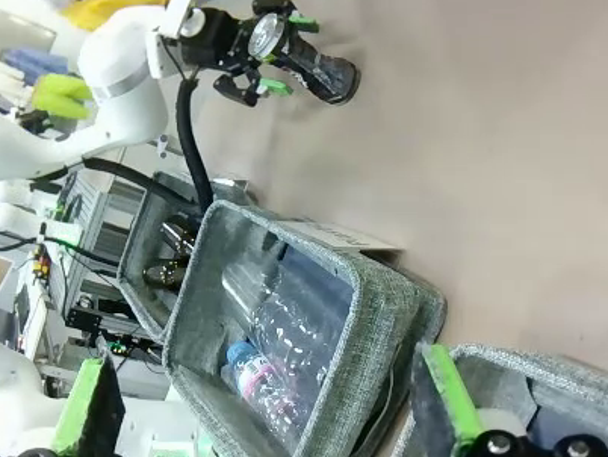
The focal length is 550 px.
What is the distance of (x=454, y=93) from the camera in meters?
0.516

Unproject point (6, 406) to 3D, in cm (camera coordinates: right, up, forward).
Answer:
(-47.7, -29.4, 77.0)

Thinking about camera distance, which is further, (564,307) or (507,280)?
(507,280)

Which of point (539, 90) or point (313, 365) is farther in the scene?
point (313, 365)

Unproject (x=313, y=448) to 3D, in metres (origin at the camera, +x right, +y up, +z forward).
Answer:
(0.010, -0.174, 0.411)

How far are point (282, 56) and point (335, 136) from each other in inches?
4.73

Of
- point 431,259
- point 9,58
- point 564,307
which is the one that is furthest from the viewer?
point 9,58

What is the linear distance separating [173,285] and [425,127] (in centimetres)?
52.2

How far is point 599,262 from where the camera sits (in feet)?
1.152

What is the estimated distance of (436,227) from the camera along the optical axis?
1.611 feet

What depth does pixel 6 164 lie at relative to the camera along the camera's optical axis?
65.2cm

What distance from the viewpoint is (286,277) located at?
633 mm

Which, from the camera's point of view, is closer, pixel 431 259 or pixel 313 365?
pixel 431 259

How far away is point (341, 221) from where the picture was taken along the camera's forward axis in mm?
609

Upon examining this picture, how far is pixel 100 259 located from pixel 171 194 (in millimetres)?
1504

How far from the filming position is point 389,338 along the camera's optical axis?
0.421m

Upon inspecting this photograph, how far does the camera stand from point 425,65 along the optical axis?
560 millimetres

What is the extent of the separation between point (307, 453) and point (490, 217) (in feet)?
0.796

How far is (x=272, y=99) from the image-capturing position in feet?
2.700

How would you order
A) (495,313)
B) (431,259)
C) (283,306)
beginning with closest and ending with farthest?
(495,313), (431,259), (283,306)

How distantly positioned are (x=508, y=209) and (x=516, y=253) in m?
0.039

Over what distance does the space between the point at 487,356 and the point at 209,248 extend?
397 mm

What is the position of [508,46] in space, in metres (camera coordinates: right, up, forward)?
(0.194, 0.167, 0.470)
